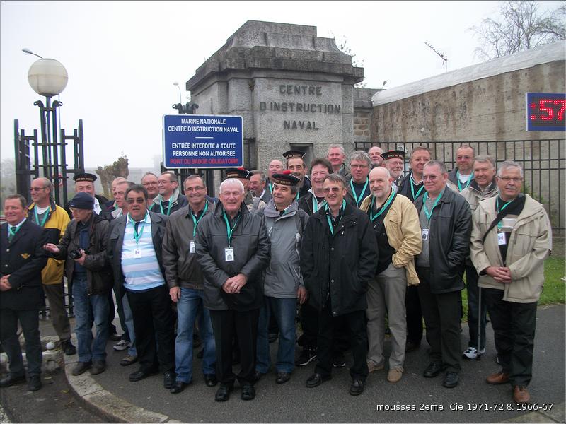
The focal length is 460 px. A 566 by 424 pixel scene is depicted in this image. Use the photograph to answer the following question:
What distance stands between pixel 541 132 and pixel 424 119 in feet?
9.84

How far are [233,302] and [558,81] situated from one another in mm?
9465

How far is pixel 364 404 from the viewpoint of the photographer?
13.4 ft

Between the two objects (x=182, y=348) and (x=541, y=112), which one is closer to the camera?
(x=182, y=348)

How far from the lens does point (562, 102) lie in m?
8.73

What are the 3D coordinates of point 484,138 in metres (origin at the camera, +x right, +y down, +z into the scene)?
(5.03, -1.82, 11.44)

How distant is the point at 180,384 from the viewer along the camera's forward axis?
14.7ft

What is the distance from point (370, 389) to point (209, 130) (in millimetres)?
4098

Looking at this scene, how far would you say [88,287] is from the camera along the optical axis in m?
4.99

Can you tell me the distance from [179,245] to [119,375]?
64.4 inches

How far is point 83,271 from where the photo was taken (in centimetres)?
520

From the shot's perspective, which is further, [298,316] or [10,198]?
[298,316]

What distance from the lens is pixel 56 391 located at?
4938 millimetres

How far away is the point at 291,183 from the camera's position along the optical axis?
4.66m

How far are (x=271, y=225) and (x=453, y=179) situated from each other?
2.56 metres

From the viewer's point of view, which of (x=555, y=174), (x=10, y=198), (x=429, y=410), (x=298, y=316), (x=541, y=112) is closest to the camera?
(x=429, y=410)

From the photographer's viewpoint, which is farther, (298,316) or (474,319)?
(298,316)

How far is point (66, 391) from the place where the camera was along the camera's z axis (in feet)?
16.1

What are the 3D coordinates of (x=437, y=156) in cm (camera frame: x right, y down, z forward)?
(429, -154, 1274)

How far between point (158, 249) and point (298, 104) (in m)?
4.09

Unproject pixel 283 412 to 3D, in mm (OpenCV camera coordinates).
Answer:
(3, 1751, 4008)

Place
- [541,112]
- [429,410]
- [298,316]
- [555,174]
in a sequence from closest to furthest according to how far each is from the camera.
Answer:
[429,410]
[298,316]
[541,112]
[555,174]

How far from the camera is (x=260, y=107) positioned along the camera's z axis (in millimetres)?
7570
